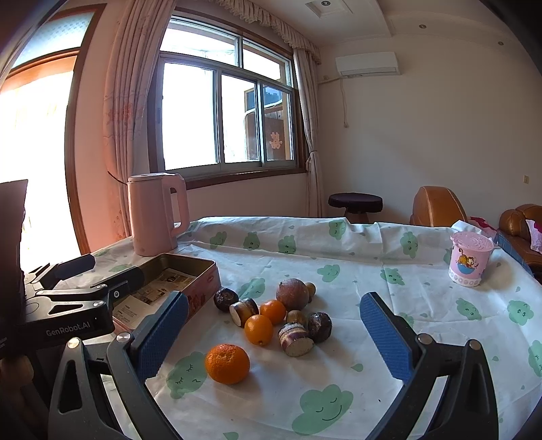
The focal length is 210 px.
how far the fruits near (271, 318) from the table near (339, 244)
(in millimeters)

~260mm

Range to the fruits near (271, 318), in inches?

The depth is 10.0in.

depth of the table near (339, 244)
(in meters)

Close to 0.449m.

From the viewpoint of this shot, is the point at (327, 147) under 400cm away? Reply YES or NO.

YES

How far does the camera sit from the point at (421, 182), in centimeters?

190.2cm from the camera.

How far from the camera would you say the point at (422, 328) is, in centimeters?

The point at (422, 328) sits about 20.8cm away.

